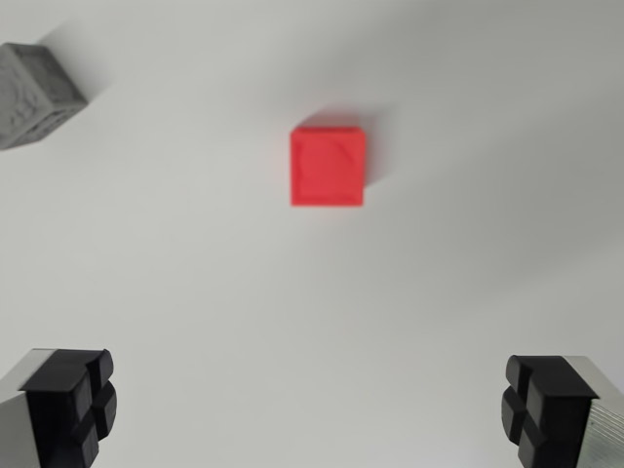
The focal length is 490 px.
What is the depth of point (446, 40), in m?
0.37
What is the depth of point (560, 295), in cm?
43.4
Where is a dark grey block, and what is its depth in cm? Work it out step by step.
Pixel: (40, 97)
Edges: (43, 47), (43, 137)
Size in pixels = 137 - 47 = 90 px
Actual size: about 6.7 cm
Depth = focal length * actual size / size in pixels = 490 * 6.7 / 90 = 36.5 cm
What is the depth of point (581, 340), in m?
0.45
